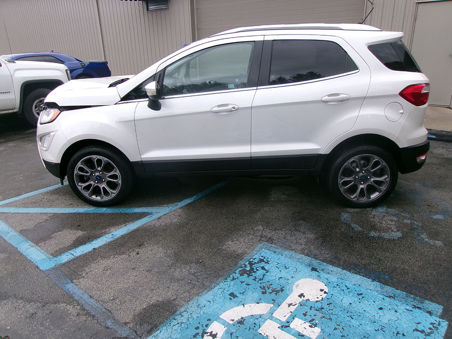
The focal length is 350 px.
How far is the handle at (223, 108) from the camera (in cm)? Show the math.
Edges: (210, 109), (239, 107)
True size ≈ 25.2 cm
Size in pixels = √((239 − 210)² + (109 − 107)²) = 29 px
Depth = focal length × true size ÷ size in pixels = 350 × 25.2 ÷ 29 = 304.1 cm
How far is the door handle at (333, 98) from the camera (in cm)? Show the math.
Edges: (320, 99), (350, 97)
True size ≈ 25.6 cm
Size in pixels = √((350 − 320)² + (99 − 97)²) = 30 px
Depth = focal length × true size ÷ size in pixels = 350 × 25.6 ÷ 30 = 298.7 cm
